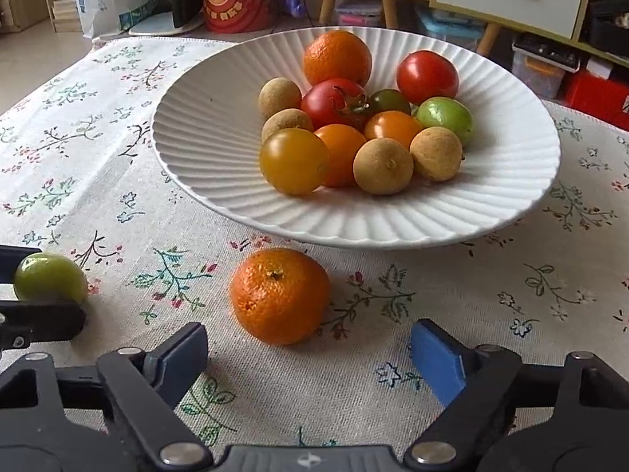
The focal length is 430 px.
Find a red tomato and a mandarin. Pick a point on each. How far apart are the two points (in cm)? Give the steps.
Red tomato: pixel (426, 74), depth ~ 21.5 cm
Mandarin: pixel (277, 291), depth ~ 14.2 cm
Offset in the image plane ~ 12.9 cm
Depth offset = 21.5 - 14.2 = 7.3 cm
Straight-line distance = sqrt(offset in the image plane**2 + depth offset**2) = sqrt(12.9**2 + 7.3**2) = 14.8 cm
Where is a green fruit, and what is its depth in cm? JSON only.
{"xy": [45, 276], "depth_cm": 15.1}
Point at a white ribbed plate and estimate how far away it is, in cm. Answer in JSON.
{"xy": [207, 124], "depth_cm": 21.3}
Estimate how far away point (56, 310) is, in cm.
14.5
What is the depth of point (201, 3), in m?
1.24
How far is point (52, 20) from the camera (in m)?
1.39
